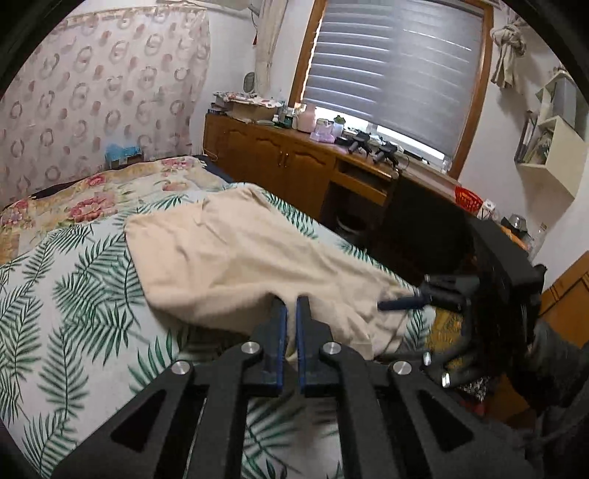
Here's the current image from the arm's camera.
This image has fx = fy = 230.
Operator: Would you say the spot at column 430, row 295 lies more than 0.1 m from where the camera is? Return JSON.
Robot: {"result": true}
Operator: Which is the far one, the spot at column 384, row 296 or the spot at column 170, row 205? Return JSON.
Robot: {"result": "spot at column 170, row 205"}
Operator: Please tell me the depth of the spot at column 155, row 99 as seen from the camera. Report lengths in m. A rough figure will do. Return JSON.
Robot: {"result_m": 1.37}
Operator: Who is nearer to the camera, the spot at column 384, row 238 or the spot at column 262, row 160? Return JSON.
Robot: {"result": "spot at column 384, row 238"}
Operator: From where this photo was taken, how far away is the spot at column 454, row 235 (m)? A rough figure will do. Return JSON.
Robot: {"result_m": 0.67}
